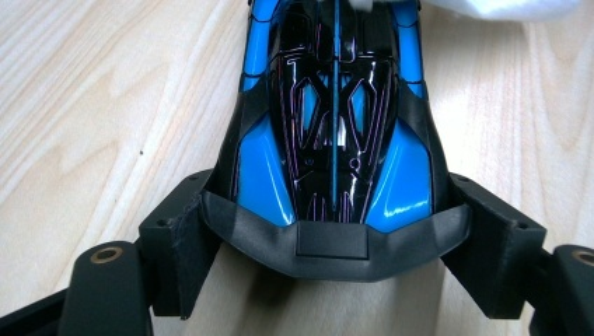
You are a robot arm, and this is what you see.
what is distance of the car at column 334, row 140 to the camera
7.8 centimeters
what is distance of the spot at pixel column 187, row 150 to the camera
11.9 centimeters
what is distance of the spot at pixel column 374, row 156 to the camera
7.7 centimeters
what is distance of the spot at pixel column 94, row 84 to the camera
13.2 centimeters
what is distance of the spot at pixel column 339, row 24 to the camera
8.8 centimeters
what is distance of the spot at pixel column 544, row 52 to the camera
13.3 centimeters
